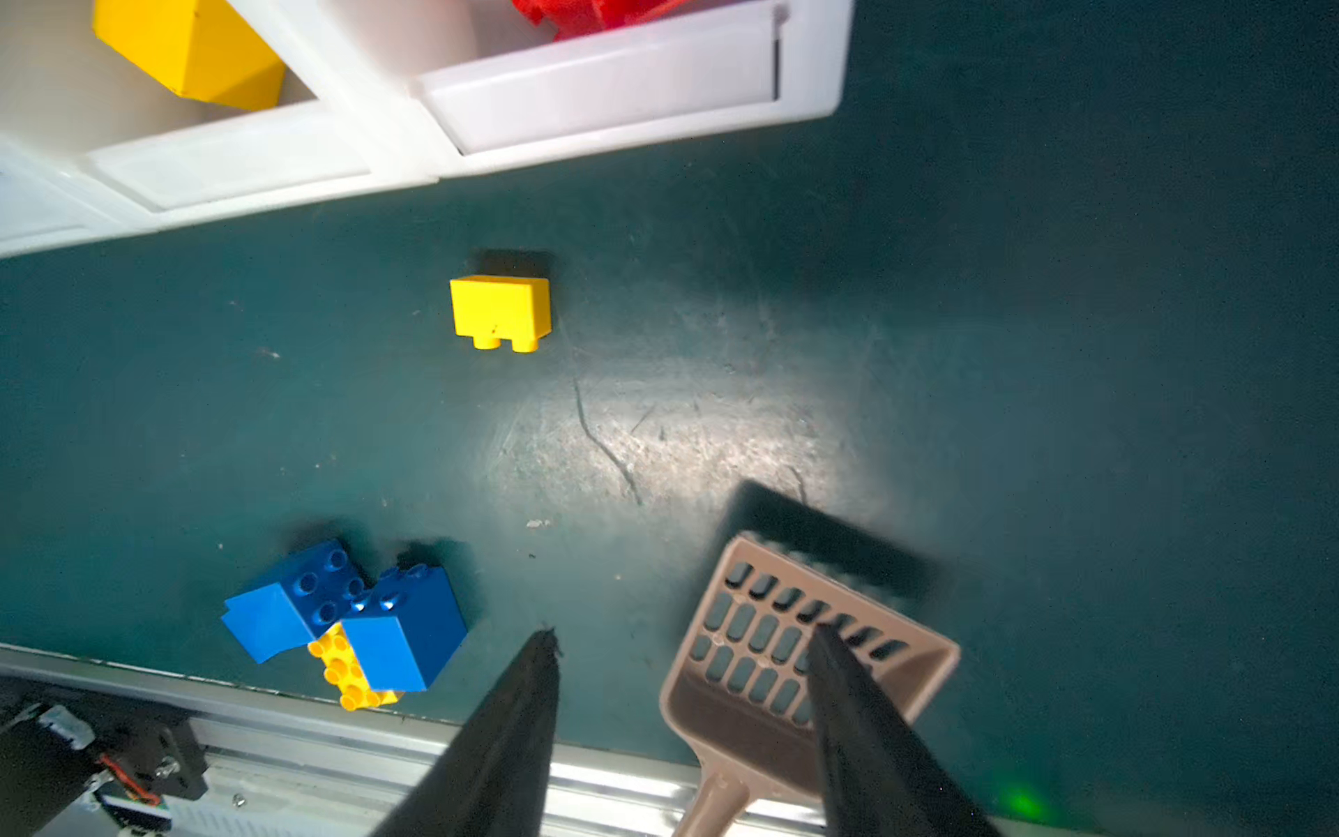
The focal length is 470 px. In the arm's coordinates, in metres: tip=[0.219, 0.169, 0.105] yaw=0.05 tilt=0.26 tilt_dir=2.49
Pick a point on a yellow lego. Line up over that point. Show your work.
Yellow lego: pixel (499, 306)
Going straight down, the gripper lands at: (715, 453)
Offset right in the image: about -0.077 m
Offset up in the image: about 0.054 m
Image right, in the arm's axes = (cos(yaw), sin(yaw)) = (cos(0.05), sin(0.05)) = (0.999, 0.050)
Image up, in the arm's axes = (-sin(yaw), cos(yaw)) = (-0.050, 0.999)
Move = offset right * image right + offset up * image up = -0.077 * (0.999, 0.050) + 0.054 * (-0.050, 0.999) = (-0.080, 0.050) m
New position = tip + move = (0.219, 0.169) + (-0.080, 0.050) = (0.139, 0.219) m
Length of the move = sqrt((-0.080)^2 + 0.050^2) = 0.094 m
Lined up before moving (within 0.02 m)? 0.094 >= 0.02, so no
